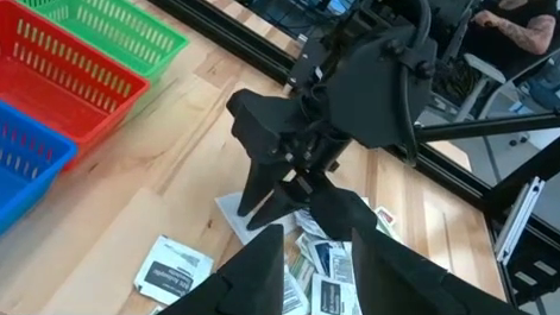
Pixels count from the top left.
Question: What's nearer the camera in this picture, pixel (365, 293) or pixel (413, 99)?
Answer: pixel (365, 293)

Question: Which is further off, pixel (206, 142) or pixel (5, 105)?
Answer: pixel (206, 142)

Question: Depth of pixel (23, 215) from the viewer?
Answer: 29.1 cm

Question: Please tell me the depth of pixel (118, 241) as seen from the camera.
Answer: 31.3 cm

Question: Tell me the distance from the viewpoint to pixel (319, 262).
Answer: 39.8 cm

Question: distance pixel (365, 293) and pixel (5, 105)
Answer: 30.0 cm

